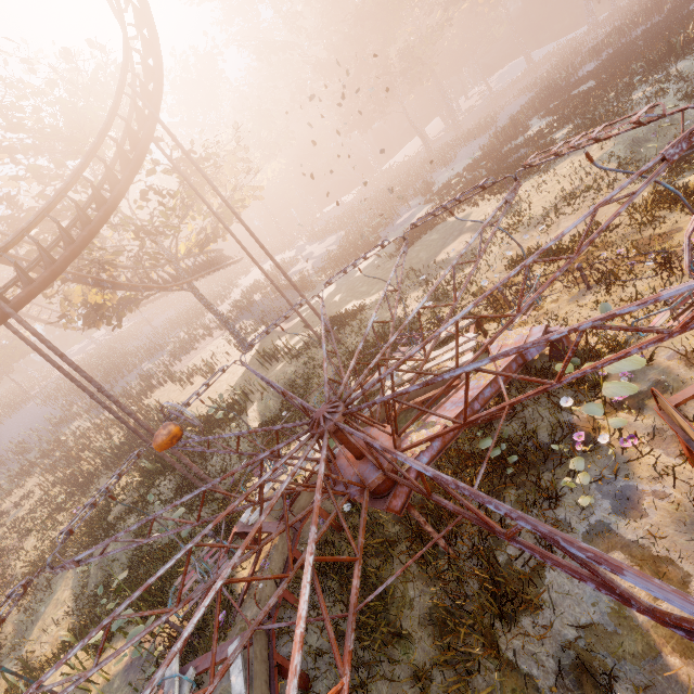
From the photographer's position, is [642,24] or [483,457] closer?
[483,457]

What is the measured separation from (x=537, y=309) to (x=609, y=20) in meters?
76.1

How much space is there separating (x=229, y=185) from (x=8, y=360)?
45.2 m

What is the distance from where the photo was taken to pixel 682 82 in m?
14.6

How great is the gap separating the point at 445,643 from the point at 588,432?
392 cm

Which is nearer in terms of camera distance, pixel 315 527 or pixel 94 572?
pixel 315 527

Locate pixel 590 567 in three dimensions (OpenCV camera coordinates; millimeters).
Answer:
(1078, 977, 1536)

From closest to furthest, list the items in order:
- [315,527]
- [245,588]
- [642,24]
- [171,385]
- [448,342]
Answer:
[315,527] → [245,588] → [448,342] → [171,385] → [642,24]

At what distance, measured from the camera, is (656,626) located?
12.4 feet

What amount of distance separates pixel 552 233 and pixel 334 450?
10.7m

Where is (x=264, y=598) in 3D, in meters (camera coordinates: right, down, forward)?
(-1.46, 4.42, 6.11)

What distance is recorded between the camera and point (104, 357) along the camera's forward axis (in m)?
50.0

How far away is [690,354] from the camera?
18.8ft

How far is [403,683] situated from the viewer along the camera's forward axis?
508 cm

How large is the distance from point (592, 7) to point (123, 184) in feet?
256

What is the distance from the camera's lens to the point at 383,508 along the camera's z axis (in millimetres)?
4449

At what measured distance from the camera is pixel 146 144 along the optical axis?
12.6 meters

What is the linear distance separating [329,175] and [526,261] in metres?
68.2

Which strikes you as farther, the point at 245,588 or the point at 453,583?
the point at 245,588

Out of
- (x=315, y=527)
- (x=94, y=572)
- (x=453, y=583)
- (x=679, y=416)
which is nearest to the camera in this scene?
(x=315, y=527)

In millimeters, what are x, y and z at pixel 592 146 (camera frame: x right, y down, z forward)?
(10164, -8279, 14359)

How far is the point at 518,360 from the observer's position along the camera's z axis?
7.20 meters

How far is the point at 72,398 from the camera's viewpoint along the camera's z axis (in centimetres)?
3844
